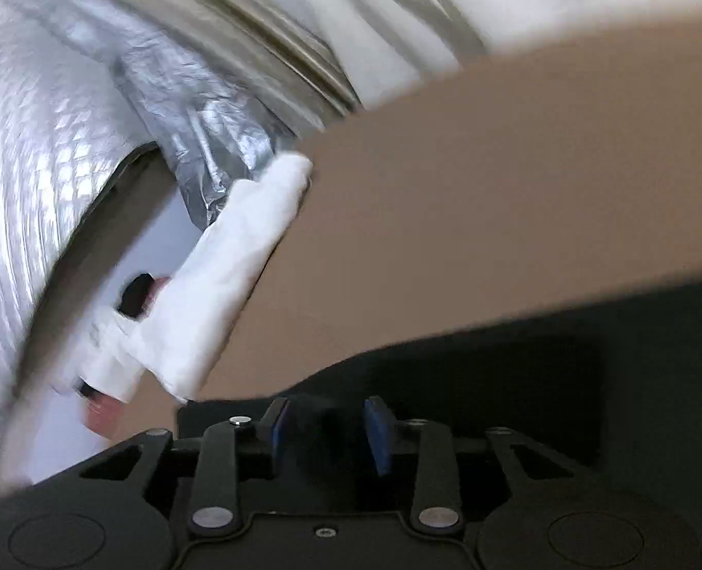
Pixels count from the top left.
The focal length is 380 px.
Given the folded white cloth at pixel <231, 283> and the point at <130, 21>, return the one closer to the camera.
The folded white cloth at pixel <231, 283>

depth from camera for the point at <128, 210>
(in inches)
41.4 in

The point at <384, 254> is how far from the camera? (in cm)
32.1 cm

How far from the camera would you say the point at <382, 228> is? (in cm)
34.8 cm

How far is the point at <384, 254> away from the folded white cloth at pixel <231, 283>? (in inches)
8.9 in

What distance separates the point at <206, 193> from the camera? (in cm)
110.8 cm

